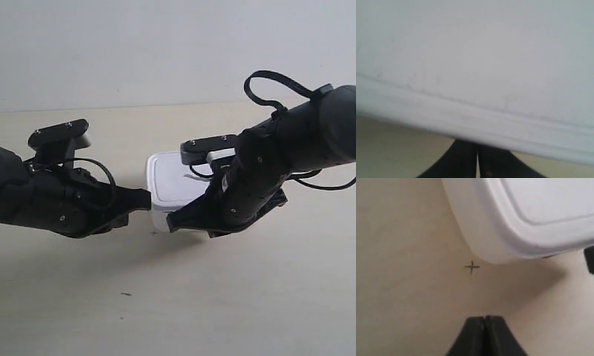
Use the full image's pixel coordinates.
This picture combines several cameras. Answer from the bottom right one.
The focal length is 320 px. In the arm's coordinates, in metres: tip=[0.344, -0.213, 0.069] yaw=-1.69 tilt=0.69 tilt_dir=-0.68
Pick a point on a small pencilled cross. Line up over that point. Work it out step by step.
Small pencilled cross: pixel (473, 268)
Going straight down, the gripper lands at: (427, 333)
Error right in the image ≈ 0.030 m
Error up in the image ≈ 0.043 m
Image right, in the arm's axes = (cos(yaw), sin(yaw)) = (cos(-1.69), sin(-1.69)) = (-0.119, -0.993)
Image up, in the arm's axes = (-sin(yaw), cos(yaw)) = (0.993, -0.119)
Move = error right * image right + error up * image up = 0.030 * (-0.119, -0.993) + 0.043 * (0.993, -0.119) = (0.039, -0.035) m
Target = tip + move = (0.344, -0.213) + (0.039, -0.035) = (0.383, -0.248) m
Length of the move = sqrt(0.039^2 + (-0.035)^2) = 0.052 m
Lined up before moving (within 0.02 m)? 0.052 >= 0.02, so no
